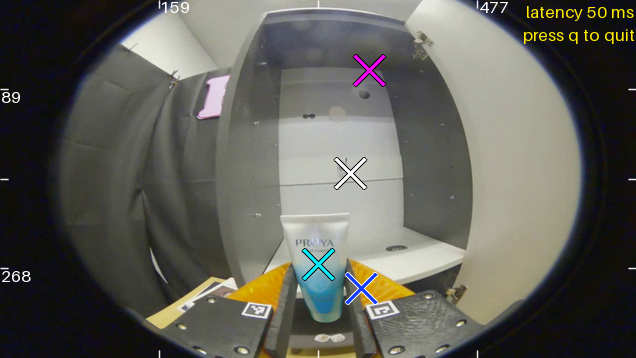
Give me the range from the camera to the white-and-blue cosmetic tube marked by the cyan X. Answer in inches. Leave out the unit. 4.6
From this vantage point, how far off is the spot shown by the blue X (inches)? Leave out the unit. 3.6
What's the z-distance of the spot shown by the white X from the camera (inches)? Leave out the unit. 19.3
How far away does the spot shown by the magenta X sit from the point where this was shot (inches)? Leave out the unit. 20.9
